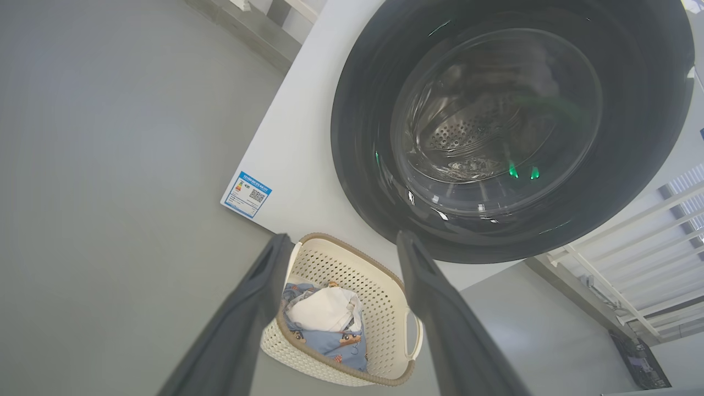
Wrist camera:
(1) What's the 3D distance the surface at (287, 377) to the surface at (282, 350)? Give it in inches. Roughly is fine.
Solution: 3
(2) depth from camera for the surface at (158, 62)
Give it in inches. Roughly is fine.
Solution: 29
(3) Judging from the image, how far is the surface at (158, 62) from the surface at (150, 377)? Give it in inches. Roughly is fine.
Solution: 30
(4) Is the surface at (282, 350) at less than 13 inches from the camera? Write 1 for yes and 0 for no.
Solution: 0
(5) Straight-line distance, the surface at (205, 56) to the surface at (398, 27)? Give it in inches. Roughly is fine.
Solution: 32
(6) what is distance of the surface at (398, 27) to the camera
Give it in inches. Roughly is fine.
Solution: 13
